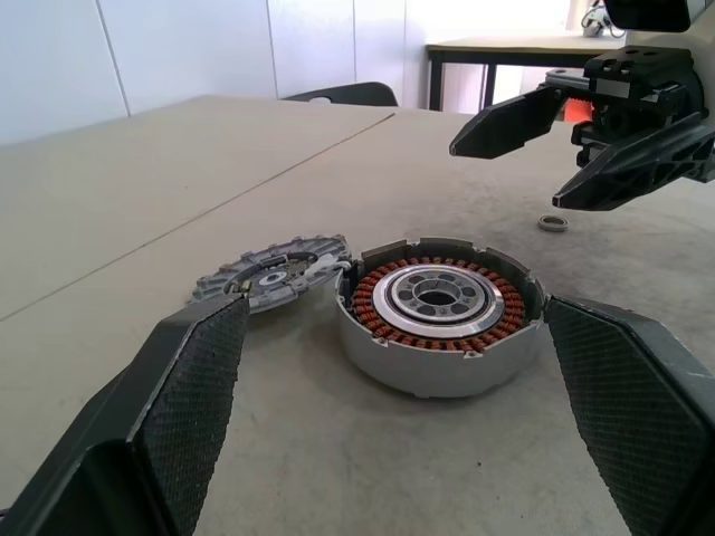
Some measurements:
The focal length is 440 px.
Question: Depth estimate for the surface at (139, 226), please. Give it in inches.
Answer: 13.5 inches

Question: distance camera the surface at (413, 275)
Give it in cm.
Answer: 21.6 centimeters

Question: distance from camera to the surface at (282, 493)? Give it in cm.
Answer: 14.6 centimeters

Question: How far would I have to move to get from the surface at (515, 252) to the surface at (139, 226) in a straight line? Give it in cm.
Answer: 28.1 centimeters

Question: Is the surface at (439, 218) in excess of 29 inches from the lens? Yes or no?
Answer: no

